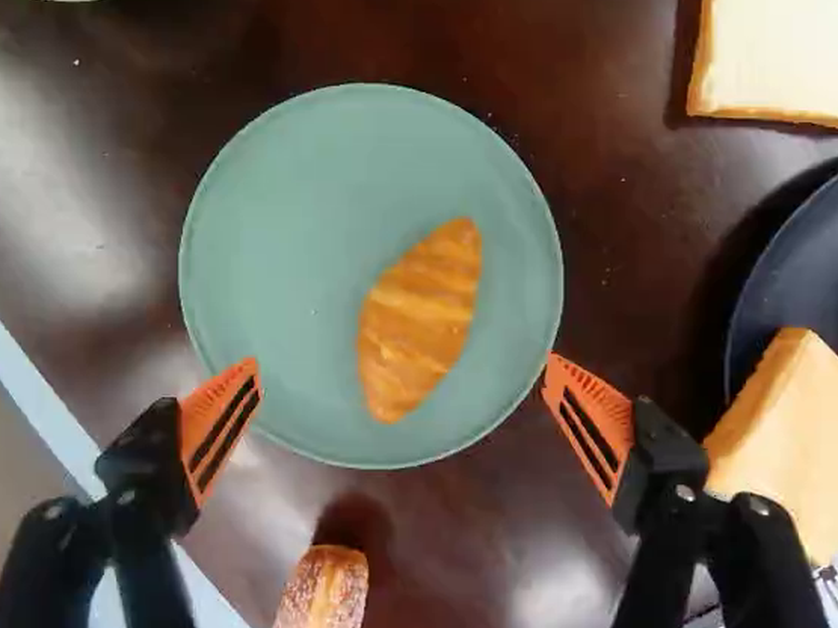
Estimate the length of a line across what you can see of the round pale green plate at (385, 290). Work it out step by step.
Real size ≈ 25.4 cm
Opposite edges: (250, 122), (496, 428)
Size in the image = √((496 - 250)² + (428 - 122)²) = 393 px
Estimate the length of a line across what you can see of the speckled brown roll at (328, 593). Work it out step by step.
Real size ≈ 5.9 cm
Opposite edges: (283, 593), (366, 593)
Size in the image = 366 - 283 = 83 px
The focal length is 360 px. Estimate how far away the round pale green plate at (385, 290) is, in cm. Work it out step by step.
Depth = focal length × real size / size in the image = 360 × 25.4 / 393 = 23.3 cm
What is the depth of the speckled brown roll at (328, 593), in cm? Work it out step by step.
Depth = focal length × real size / size in the image = 360 × 5.9 / 83 = 25.6 cm
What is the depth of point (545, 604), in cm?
27.8
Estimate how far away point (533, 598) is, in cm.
27.9
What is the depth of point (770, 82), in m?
0.193
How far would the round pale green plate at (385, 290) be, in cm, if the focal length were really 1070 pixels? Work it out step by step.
Depth = focal length × real size / size in the image = 1070 × 25.4 / 393 = 69.2 cm
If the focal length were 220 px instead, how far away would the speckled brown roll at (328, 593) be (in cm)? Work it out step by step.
Depth = focal length × real size / size in the image = 220 × 5.9 / 83 = 15.6 cm
